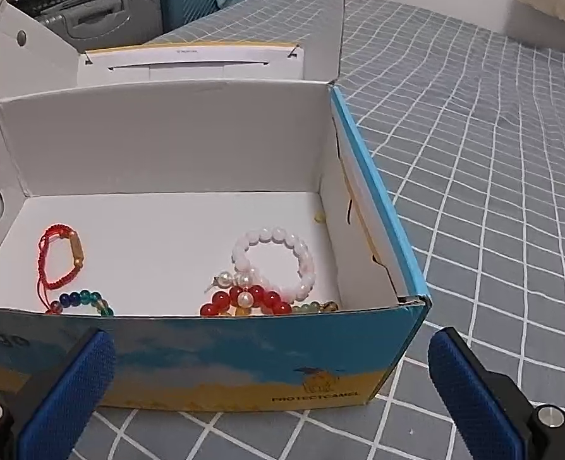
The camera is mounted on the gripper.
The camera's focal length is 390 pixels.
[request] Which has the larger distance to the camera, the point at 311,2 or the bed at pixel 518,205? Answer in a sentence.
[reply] I think the point at 311,2.
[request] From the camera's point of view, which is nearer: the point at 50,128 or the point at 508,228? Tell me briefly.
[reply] The point at 50,128, it seems.
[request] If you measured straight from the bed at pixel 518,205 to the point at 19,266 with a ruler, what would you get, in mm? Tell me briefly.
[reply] About 544 mm, straight-line.
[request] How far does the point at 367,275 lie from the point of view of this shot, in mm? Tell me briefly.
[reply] About 234 mm from the camera.
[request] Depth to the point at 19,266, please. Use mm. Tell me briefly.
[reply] Somewhere near 299 mm.
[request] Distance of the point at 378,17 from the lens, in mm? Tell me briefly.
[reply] 989 mm.
